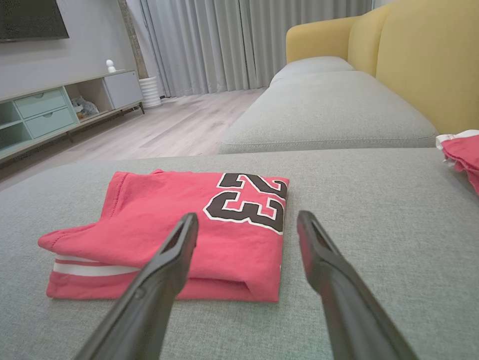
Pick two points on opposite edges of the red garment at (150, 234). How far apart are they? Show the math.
Real size ~ 21.1 cm
Edges: (50, 233), (282, 237)
Size in pixels = sqrt((282 - 50)**2 + (237 - 233)**2) = 232 px
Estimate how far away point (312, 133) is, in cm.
58.9
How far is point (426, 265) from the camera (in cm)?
18.8
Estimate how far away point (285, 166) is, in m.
0.364
